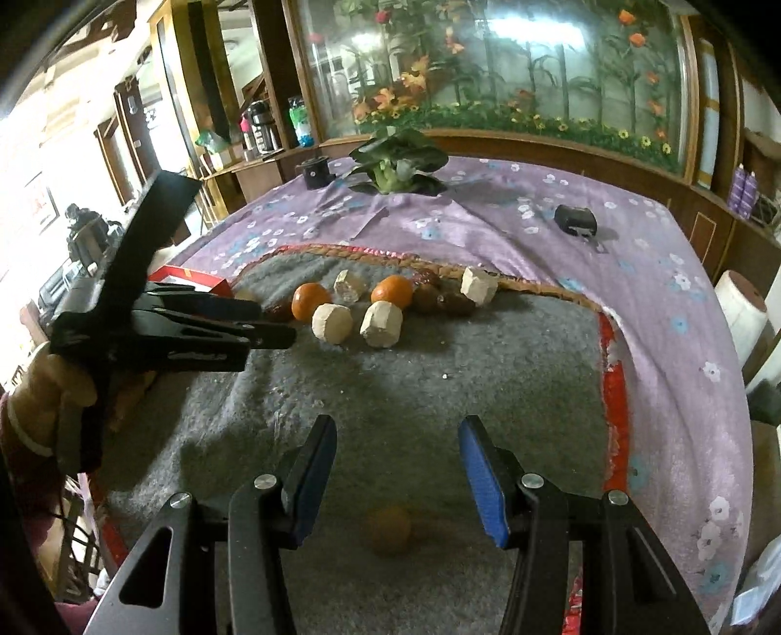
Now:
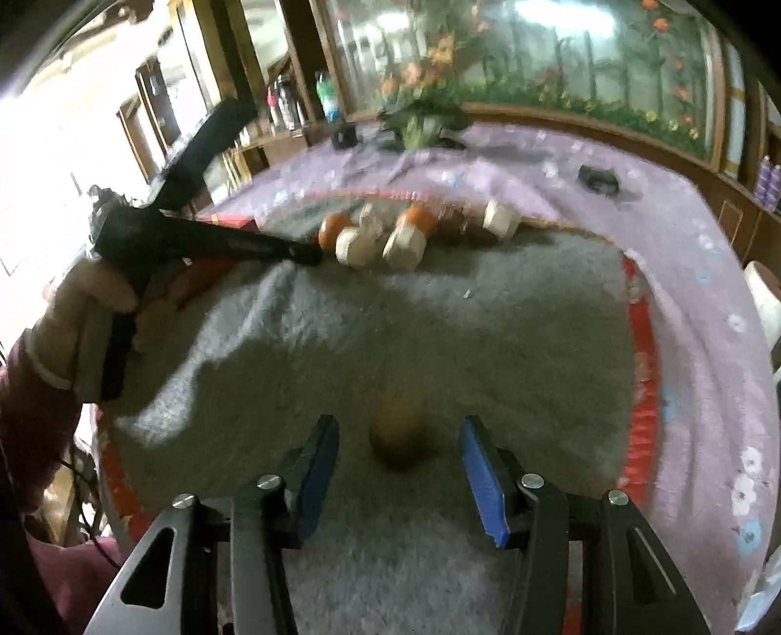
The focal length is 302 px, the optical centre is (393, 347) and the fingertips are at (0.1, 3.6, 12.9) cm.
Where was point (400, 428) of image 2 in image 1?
[388, 525]
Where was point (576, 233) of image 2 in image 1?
[554, 296]
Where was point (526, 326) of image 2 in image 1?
[507, 408]
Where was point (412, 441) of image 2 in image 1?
[400, 536]
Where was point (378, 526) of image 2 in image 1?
[375, 603]
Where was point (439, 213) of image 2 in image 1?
[415, 280]
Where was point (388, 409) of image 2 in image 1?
[376, 505]
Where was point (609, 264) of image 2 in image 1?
[587, 330]
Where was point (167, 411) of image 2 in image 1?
[161, 488]
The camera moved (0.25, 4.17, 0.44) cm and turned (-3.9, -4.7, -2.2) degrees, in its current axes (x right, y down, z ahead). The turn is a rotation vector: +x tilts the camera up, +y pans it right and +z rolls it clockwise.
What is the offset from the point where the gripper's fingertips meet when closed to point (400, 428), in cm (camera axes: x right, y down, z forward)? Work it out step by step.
Match in image 1: (388, 525)
Lens distortion: too large to triangulate
Depth ≈ 12.5 cm
Right of the camera = (x - centre x) * depth / focal length = (400 - 393) * 12.5 / 302 = 0.3 cm
Down from the camera = (y - centre y) * depth / focal length = (428 - 347) * 12.5 / 302 = 3.4 cm
From the fingertips = (right, down, depth) - fingertips = (0.3, 3.4, 12.5) - (0.1, 3.6, 12.9) = (0.2, -0.2, -0.4) cm
Would the fingertips close on that exact spot? yes
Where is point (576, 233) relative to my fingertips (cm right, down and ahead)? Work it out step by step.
Match in image 1: (554, 296)
Lens distortion: too large to triangulate
Depth ≈ 20.1 cm
Right of the camera ≈ 15.0 cm
Down from the camera ≈ -9.3 cm
From the fingertips = (right, down, depth) - fingertips = (15.0, -9.3, 20.1) - (0.1, 3.6, 12.9) = (14.9, -12.9, 7.2) cm
Would the fingertips close on that exact spot? no
